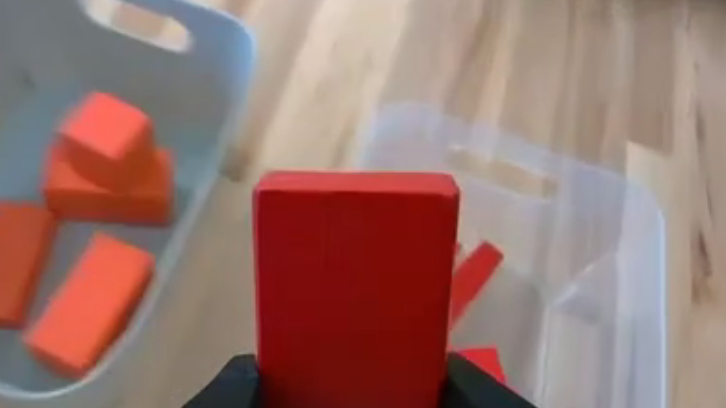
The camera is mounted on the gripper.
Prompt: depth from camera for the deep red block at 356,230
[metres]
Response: Roughly 0.087 m from the viewpoint.

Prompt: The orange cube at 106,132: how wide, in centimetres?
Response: Around 4.4 cm across.

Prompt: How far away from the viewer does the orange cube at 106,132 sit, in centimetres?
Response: Depth: 26.9 cm.

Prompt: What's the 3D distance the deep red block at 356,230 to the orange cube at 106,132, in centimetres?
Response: About 21.4 cm apart.

